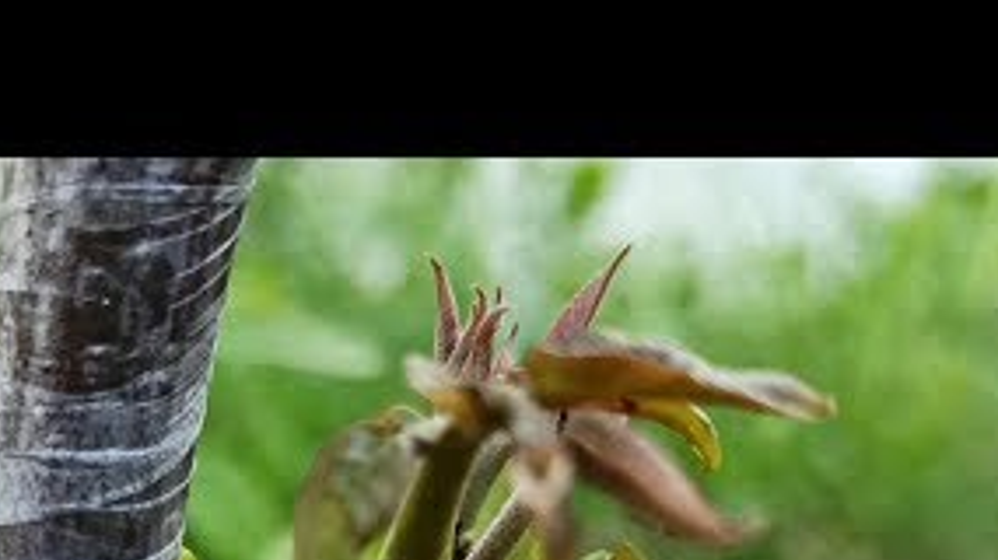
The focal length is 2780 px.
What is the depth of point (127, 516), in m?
0.243
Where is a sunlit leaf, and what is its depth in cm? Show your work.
Pixel: (656, 379)
Edge pixels: (527, 362), (831, 400)
Size in the image = √((831 - 527)² + (400 - 362)²) = 306 px
Actual size ≈ 2.4 cm
Depth = focal length · actual size / size in the image = 2780 · 2.4 / 306 = 21.8 cm
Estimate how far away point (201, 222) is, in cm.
23.3
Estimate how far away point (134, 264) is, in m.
0.232
